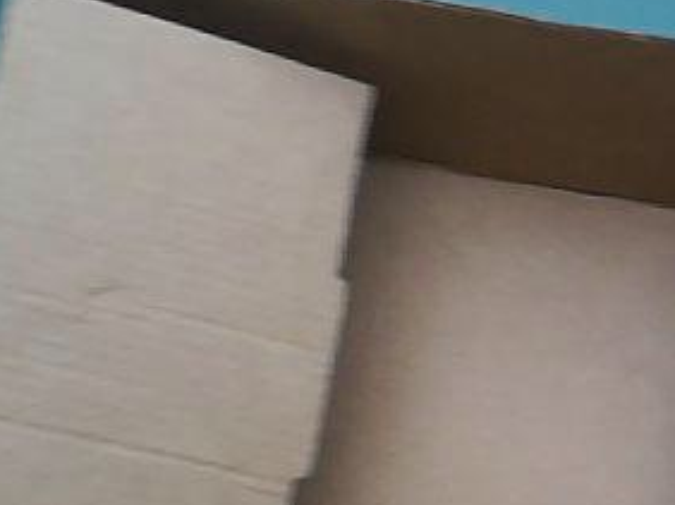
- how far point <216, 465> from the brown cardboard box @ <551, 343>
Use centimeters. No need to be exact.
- Around 14cm.
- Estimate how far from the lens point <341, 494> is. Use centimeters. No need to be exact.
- 40cm or so.
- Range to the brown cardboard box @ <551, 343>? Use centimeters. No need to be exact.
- Looks like 40cm.
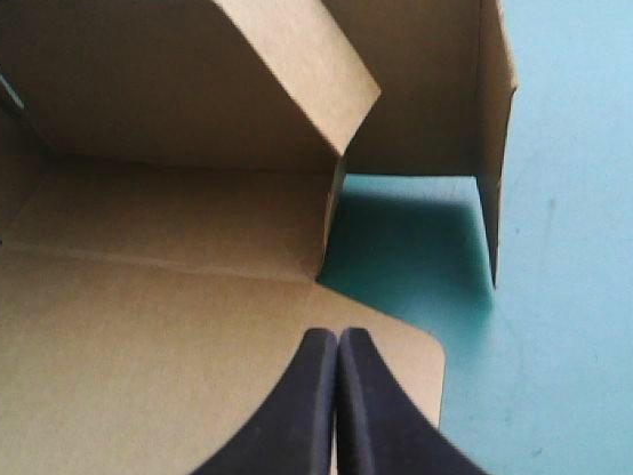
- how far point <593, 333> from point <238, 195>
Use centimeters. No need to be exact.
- Around 29cm.
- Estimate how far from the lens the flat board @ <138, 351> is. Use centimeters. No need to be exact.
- 40cm or so.
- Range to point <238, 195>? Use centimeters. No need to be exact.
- Looks like 48cm.
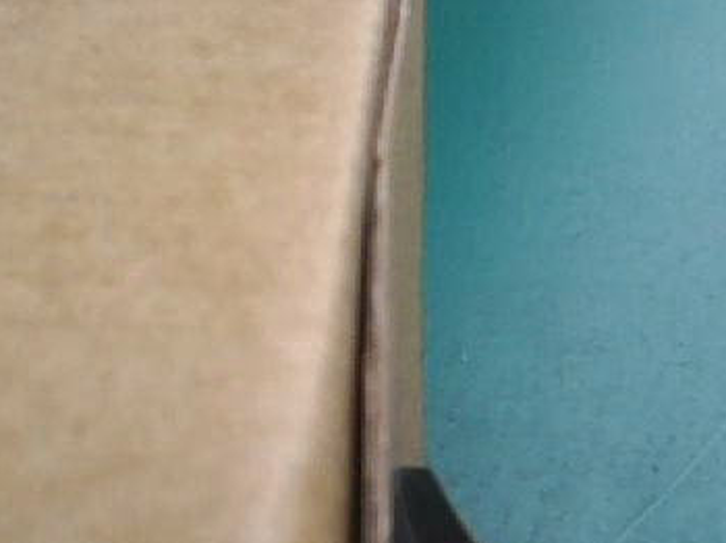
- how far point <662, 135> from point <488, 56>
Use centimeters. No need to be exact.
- Around 7cm.
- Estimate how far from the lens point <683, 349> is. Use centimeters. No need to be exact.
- 29cm or so.
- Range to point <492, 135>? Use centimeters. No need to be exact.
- Looks like 34cm.
